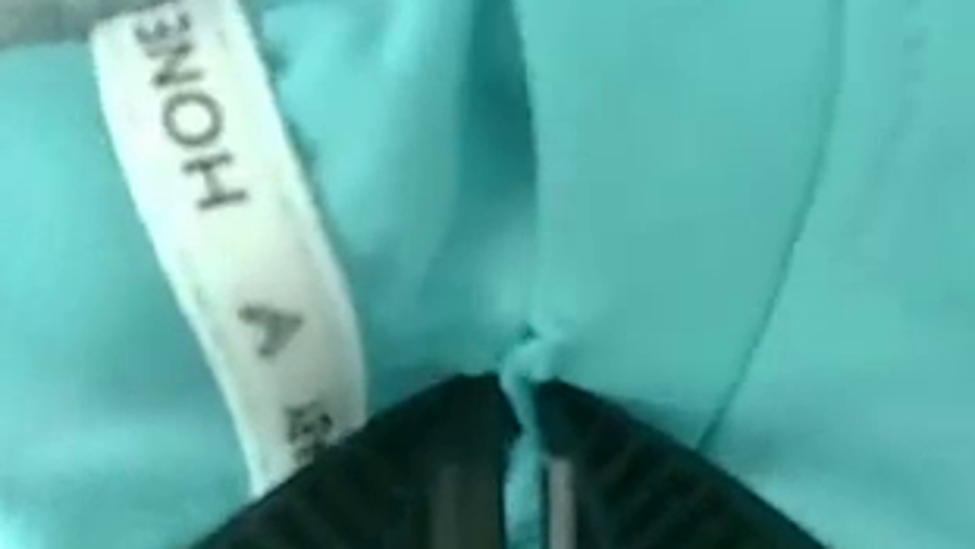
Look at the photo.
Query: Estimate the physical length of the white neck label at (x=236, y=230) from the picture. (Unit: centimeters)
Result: 3.6 cm
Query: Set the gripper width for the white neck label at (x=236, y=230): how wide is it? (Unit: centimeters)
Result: 1.1 cm
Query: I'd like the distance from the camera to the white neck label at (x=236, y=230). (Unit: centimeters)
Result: 9.8 cm
